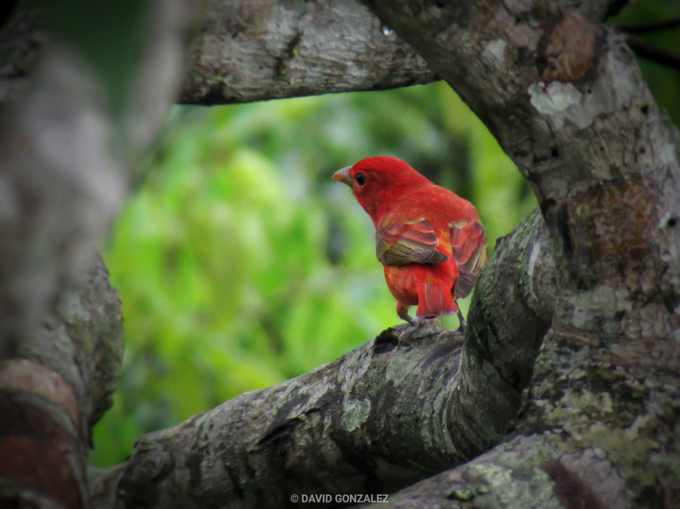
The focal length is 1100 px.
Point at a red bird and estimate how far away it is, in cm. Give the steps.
Location: (419, 236)
Opposite edges: (374, 157), (463, 329)
Size in pixels = sqrt((463 - 374)^2 + (329 - 157)^2) = 194 px
Actual size ≈ 13.0 cm
Depth = focal length * actual size / size in pixels = 1100 * 13.0 / 194 = 73.7 cm
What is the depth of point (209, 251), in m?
0.84
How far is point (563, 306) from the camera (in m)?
0.46
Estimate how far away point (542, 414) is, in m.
0.44
